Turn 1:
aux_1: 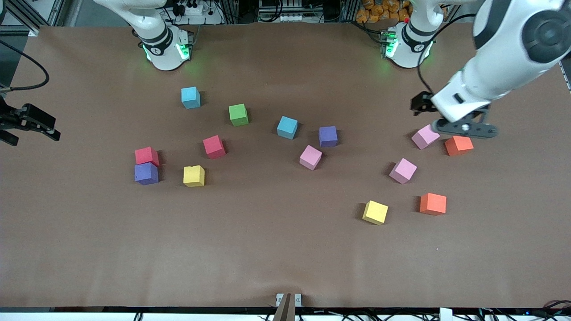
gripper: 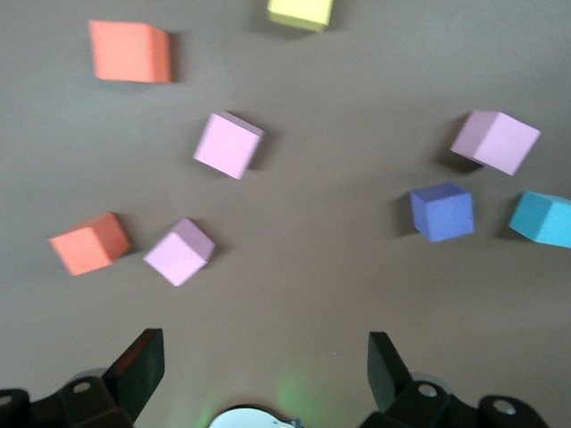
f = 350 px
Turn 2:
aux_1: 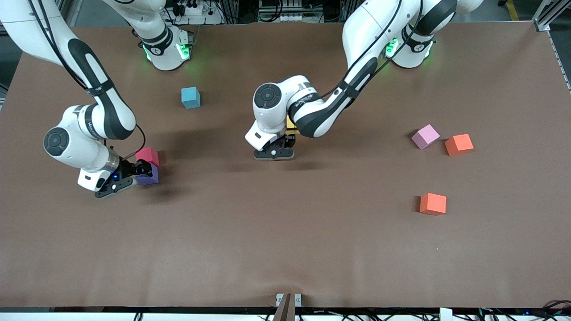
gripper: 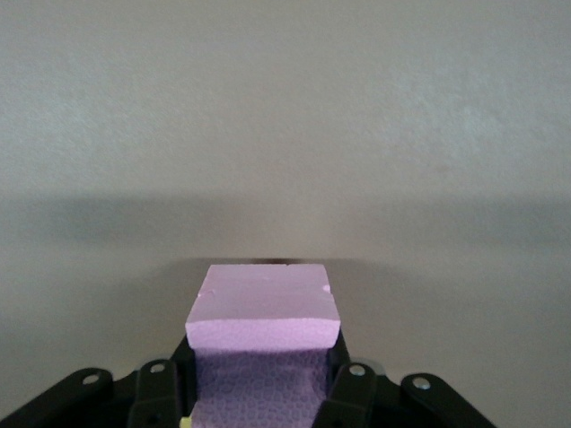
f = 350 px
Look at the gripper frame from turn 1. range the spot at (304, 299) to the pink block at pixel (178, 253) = 21.8 cm
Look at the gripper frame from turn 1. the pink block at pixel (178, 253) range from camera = 46.9 cm
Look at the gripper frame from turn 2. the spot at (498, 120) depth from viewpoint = 20.4 cm
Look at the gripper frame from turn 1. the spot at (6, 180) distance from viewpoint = 49.9 cm
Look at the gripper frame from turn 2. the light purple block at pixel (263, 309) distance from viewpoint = 13.4 cm
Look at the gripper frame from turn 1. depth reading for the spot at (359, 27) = 43.6 cm
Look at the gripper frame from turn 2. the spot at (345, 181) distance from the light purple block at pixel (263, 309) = 10.5 cm
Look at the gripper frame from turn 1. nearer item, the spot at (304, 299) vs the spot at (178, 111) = The spot at (178, 111)
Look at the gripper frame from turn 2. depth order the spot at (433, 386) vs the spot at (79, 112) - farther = The spot at (79, 112)
